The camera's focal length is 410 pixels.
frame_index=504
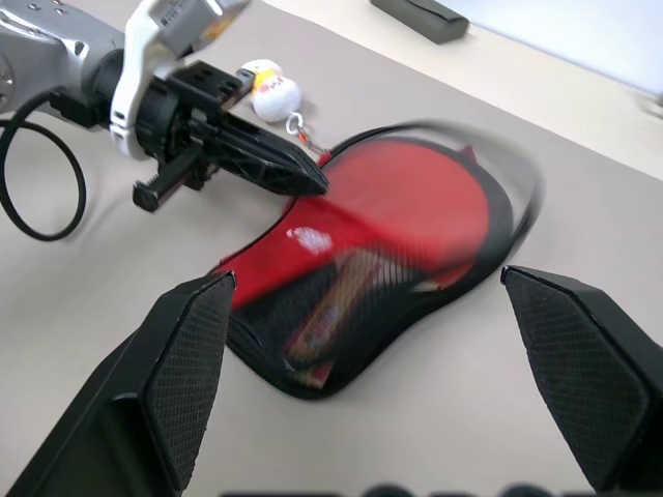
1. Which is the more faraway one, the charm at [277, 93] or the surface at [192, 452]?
charm at [277, 93]
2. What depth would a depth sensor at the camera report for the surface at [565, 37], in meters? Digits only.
0.625
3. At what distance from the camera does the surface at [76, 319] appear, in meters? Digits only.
0.279
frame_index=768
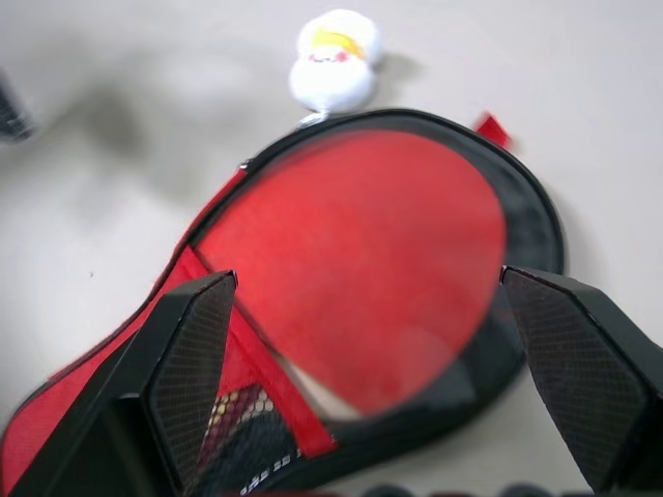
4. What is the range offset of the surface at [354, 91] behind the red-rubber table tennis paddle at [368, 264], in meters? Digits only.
0.066
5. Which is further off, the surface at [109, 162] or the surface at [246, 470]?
surface at [109, 162]
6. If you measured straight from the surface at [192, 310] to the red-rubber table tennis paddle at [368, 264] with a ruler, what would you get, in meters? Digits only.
0.138
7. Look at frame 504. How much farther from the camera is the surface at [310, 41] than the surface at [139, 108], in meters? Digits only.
0.300
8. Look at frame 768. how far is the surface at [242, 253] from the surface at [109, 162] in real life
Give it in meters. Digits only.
0.170
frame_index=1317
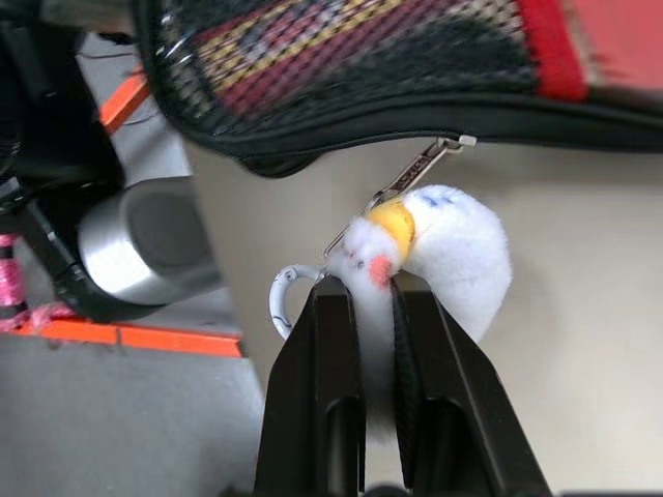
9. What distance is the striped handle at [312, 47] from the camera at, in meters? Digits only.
0.146
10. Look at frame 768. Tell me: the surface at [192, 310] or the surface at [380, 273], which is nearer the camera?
surface at [192, 310]
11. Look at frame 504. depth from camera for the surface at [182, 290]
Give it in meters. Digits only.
0.084
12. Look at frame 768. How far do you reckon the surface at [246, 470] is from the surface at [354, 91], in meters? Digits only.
0.228
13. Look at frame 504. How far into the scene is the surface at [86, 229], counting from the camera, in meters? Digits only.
0.321
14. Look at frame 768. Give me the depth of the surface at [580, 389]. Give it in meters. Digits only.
0.073
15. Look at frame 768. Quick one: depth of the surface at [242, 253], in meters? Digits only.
0.223
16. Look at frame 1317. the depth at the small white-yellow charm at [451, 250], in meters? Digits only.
0.094
